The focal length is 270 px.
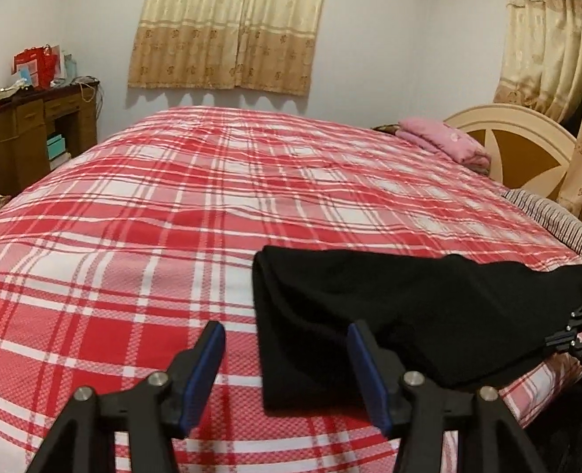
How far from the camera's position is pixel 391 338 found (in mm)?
184

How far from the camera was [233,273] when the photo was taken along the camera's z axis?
218 millimetres

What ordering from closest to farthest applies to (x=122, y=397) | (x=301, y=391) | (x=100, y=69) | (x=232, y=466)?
(x=122, y=397), (x=232, y=466), (x=301, y=391), (x=100, y=69)

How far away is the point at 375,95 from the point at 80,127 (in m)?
2.609

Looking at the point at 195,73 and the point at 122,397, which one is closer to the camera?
the point at 122,397

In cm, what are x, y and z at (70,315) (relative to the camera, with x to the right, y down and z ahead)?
(-15.0, 5.0, 13.2)

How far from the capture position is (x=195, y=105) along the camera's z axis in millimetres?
2038

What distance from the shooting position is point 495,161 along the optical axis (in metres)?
1.342

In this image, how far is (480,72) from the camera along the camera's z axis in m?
1.342

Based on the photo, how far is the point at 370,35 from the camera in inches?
75.41

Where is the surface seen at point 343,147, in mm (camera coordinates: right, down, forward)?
(171, -294, 843)

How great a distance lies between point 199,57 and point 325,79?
111.1 centimetres

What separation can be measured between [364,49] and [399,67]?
1.296ft

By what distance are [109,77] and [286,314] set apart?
262.6cm

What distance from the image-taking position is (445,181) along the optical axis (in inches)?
31.75

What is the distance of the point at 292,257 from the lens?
0.229 m

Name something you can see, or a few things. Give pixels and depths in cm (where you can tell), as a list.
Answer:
- folded pink cloth [446, 138]: 131.2 cm
- cream headboard [513, 138]
- red-and-white plaid cover [152, 240]: 22.4 cm
- black fabric pants [380, 310]: 19.7 cm
- brown wooden desk [28, 132]

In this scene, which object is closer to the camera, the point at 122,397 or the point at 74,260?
the point at 122,397
